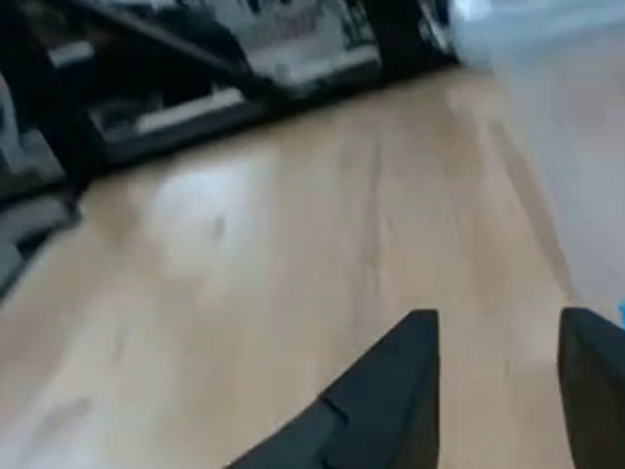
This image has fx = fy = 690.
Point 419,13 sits 684 mm from the camera.
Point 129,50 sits 757 mm from the camera.
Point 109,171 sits 799 mm from the camera.
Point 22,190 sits 814 mm from the camera.
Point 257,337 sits 411 mm from the camera.
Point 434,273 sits 397 mm from the camera.
